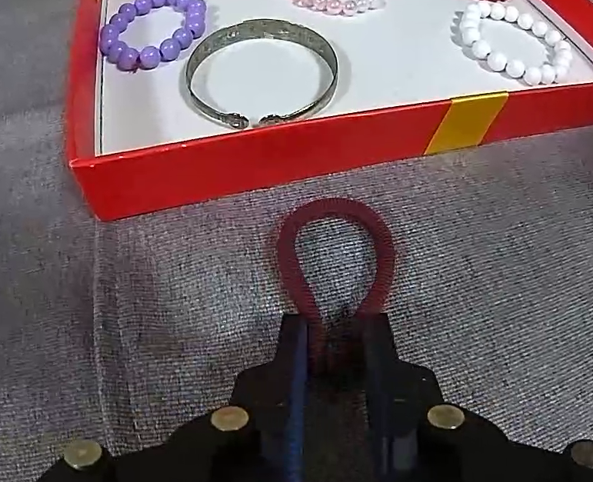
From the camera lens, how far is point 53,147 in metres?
0.166

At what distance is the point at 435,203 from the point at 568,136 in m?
0.084

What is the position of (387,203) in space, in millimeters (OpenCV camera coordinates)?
(31, -13, 157)

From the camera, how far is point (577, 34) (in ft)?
0.729

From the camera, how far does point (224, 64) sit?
0.190 metres

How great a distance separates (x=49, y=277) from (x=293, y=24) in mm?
145

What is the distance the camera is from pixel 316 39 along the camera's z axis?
0.192 meters

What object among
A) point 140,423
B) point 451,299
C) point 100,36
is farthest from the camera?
point 100,36

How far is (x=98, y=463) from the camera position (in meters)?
0.070

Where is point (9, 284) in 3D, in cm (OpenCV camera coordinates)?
(-9.3, 1.6, 13.3)

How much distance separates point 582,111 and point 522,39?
0.065 meters

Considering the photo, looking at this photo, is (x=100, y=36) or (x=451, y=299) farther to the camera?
(x=100, y=36)

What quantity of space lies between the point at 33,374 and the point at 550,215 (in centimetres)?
18.2

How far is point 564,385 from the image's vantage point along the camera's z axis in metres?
0.124

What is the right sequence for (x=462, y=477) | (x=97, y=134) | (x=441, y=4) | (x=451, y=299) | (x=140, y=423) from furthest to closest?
1. (x=441, y=4)
2. (x=97, y=134)
3. (x=451, y=299)
4. (x=140, y=423)
5. (x=462, y=477)

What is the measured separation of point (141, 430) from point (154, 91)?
130 mm

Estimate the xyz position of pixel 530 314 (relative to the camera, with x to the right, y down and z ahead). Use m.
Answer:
(0.074, 0.024, 0.136)

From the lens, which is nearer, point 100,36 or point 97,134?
point 97,134

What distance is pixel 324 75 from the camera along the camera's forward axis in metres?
0.188

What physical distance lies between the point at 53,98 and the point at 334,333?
0.154m

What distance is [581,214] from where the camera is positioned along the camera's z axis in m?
0.159

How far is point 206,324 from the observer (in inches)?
5.19
